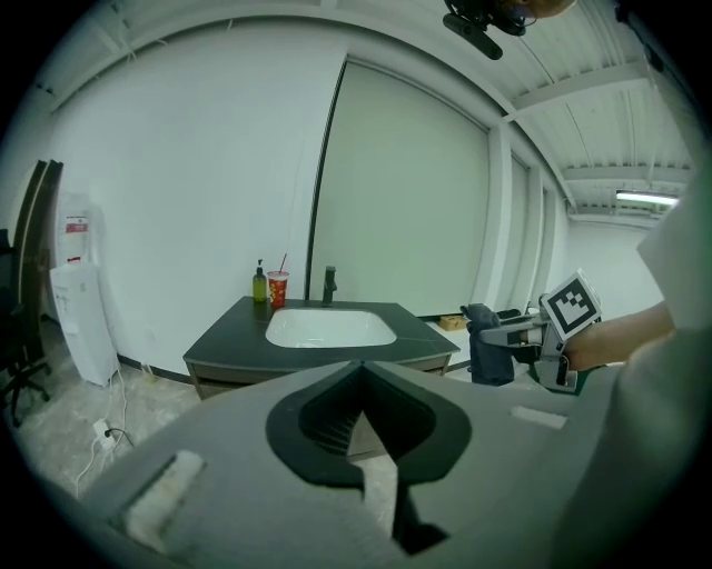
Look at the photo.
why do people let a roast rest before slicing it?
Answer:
resting helps the meat hold on to its juices when it's cut.
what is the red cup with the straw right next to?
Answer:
the red cup is next to the green pump bottle.
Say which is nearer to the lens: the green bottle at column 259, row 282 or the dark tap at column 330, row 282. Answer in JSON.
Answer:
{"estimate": "green bottle"}
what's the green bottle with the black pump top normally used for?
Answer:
dispensing liquid soap
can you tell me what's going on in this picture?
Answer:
it's a fisheye view of a white-walled room with a sink set in a dark countertop, a bottle and a red cup beside it, and someone's arm with a gripper device on the right.
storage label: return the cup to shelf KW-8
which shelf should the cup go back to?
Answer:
shelf KW-8
